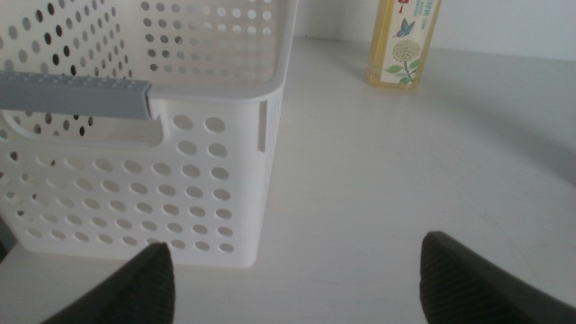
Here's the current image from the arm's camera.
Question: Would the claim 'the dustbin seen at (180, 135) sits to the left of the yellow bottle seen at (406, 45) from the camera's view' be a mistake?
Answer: No.

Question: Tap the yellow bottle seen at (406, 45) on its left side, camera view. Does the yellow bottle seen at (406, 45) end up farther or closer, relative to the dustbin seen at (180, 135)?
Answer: Farther.

